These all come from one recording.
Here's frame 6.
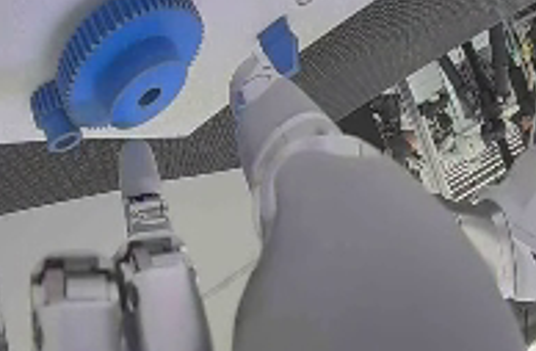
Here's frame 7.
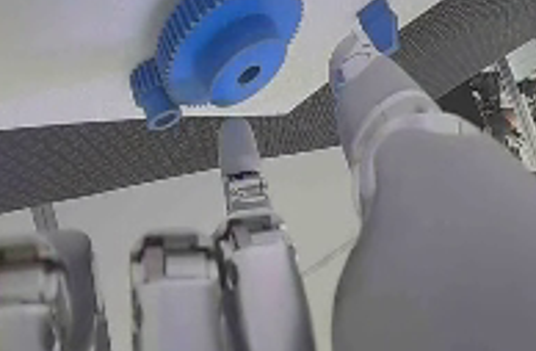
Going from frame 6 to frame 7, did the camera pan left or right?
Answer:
Left.
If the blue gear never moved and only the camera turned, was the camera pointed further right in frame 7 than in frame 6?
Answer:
No.
